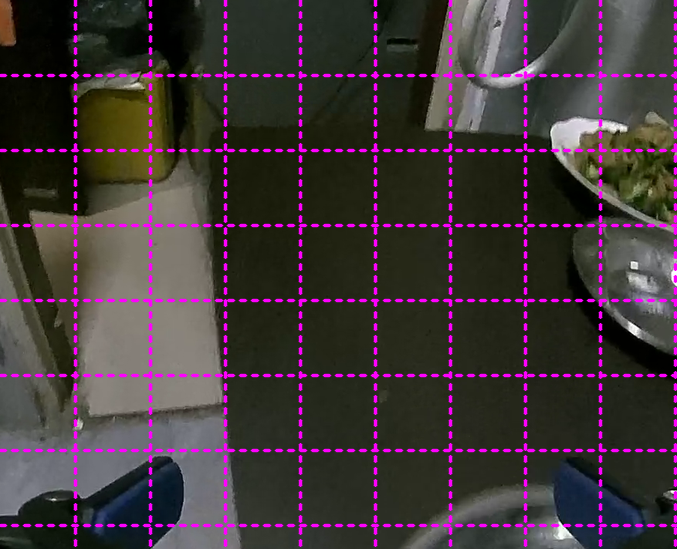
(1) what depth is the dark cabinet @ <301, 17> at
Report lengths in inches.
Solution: 40.3 in.
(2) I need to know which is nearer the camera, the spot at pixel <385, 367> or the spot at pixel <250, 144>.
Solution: The spot at pixel <385, 367>.
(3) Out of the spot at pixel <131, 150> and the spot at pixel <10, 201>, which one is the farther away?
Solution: The spot at pixel <131, 150>.
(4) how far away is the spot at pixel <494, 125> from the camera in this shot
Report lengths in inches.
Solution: 33.3 in.
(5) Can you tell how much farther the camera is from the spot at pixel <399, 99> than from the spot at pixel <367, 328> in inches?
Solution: 32.9 in.
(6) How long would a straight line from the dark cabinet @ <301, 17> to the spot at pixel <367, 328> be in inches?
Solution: 34.1 in.
